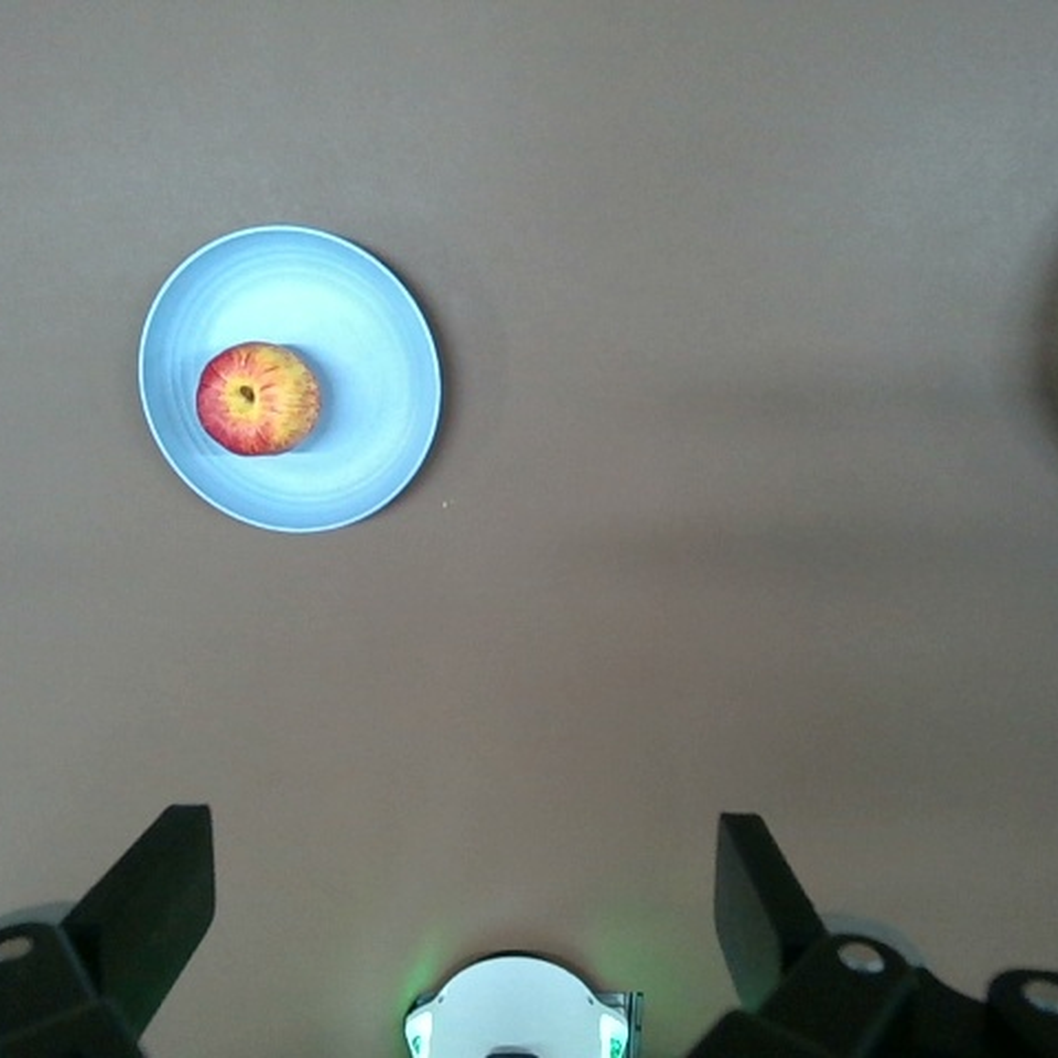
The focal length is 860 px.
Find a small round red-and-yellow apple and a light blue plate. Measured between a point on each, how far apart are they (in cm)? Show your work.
Small round red-and-yellow apple: at (256, 397), depth ≈ 52.1 cm
Light blue plate: at (300, 287), depth ≈ 55.8 cm
Gap across the image ≈ 8.0 cm
Depth gap = 55.8 - 52.1 = 3.7 cm
Total distance = √(gap across the image² + depth gap²) = √(8.0² + 3.7²) = 8.8 cm
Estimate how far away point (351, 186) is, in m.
0.546
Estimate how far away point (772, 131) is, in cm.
52.9
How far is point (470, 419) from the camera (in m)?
0.584
